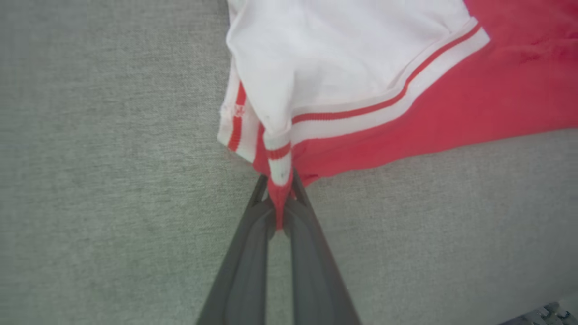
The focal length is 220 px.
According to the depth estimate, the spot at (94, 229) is 10.7 cm from the camera.
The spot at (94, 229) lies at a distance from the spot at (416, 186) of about 17.6 cm.
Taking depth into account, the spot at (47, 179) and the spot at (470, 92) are 24.3 cm apart.
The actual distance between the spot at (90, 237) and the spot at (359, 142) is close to 14.8 cm.
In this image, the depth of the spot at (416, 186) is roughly 13.1 cm.
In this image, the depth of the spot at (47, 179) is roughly 10.6 cm.
